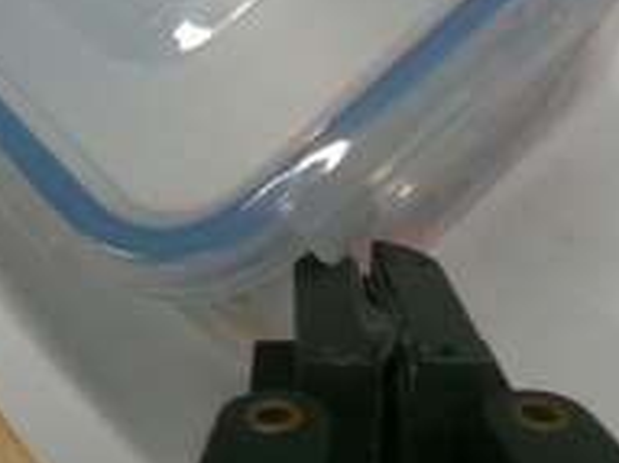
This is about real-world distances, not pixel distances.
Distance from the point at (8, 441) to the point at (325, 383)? 108 mm
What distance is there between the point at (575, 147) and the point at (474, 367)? 99 mm
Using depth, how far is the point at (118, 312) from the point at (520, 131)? 100 mm
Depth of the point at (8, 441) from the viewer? 154 mm
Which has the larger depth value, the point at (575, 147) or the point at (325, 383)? The point at (575, 147)
